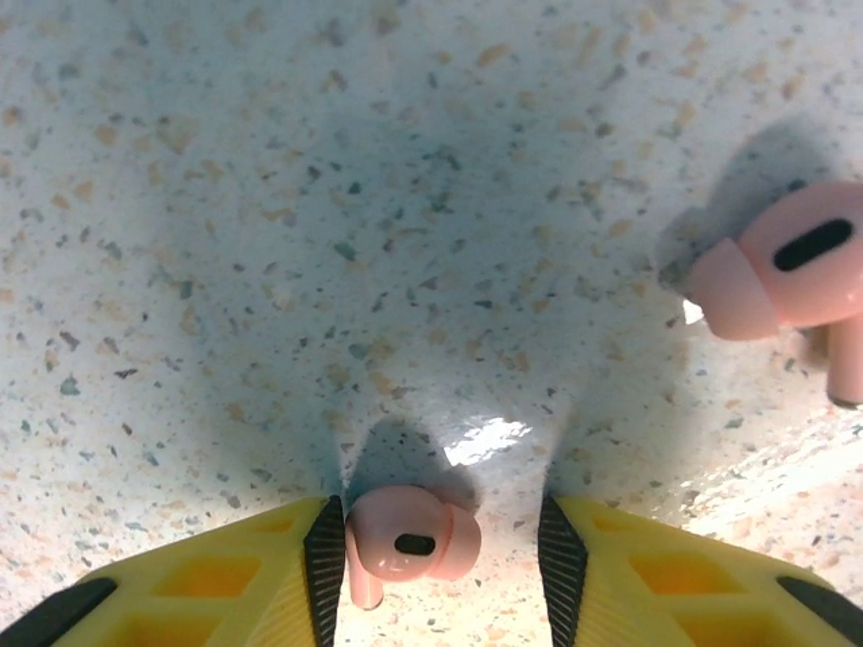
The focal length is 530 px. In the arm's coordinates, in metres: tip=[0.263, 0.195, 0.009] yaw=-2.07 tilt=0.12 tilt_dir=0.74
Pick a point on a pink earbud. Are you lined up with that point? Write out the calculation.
Pink earbud: at (792, 272)
Spot straight below the gripper: (441, 524)
Offset right in the image ≈ 0.040 m
Offset up in the image ≈ 0.052 m
Image right, in the arm's axes = (cos(yaw), sin(yaw)) = (cos(-2.07), sin(-2.07)) = (-0.479, -0.878)
Image up, in the arm's axes = (-sin(yaw), cos(yaw)) = (0.878, -0.479)
Move = offset right × image right + offset up × image up = 0.040 × (-0.479, -0.878) + 0.052 × (0.878, -0.479) = (0.026, -0.060) m
Goal = tip + move = (0.263, 0.195) + (0.026, -0.060) = (0.289, 0.135) m
Length of the move = √(0.026² + (-0.060)²) = 0.065 m
Lined up (within 0.02 m)? 0.065 ≥ 0.02, so no
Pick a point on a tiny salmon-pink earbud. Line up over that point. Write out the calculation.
Tiny salmon-pink earbud: at (406, 535)
Spot straight below the gripper: (441, 524)
Offset right in the image ≈ -0.005 m
Offset up in the image ≈ 0.004 m
Image right, in the arm's axes = (cos(yaw), sin(yaw)) = (cos(-2.07), sin(-2.07)) = (-0.479, -0.878)
Image up, in the arm's axes = (-sin(yaw), cos(yaw)) = (0.878, -0.479)
Move = offset right × image right + offset up × image up = -0.005 × (-0.479, -0.878) + 0.004 × (0.878, -0.479) = (0.006, 0.002) m
Goal = tip + move = (0.263, 0.195) + (0.006, 0.002) = (0.269, 0.197) m
Length of the move = √(0.006² + 0.002²) = 0.006 m
Lined up before moving (within 0.02 m)? 0.006 < 0.02, so yes
